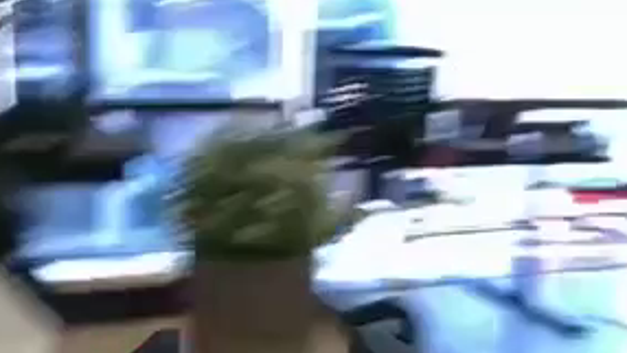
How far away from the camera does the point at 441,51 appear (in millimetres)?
3042

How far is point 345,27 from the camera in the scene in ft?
10.357

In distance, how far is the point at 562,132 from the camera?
333.4cm

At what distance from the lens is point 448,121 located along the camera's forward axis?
3.079 metres

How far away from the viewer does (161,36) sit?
2870 millimetres

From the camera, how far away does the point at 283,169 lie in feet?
2.008

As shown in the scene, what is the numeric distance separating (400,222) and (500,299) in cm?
63.6

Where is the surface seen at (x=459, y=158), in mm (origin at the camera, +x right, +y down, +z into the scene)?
(586, -65, 3097)

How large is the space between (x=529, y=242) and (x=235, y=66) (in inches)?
73.19

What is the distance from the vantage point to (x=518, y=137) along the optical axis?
10.600ft

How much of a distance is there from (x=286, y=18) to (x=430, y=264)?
164.5 centimetres

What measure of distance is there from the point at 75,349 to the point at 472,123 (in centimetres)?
267.3

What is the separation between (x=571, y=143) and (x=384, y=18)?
98.9cm

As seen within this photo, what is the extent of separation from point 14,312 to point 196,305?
0.160 metres

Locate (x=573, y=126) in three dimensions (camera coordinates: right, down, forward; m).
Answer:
(1.115, -0.210, 3.353)

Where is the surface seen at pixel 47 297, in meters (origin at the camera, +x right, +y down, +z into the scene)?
(-0.291, 0.131, 0.740)

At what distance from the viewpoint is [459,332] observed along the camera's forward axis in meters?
3.153

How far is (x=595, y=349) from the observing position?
3049 millimetres
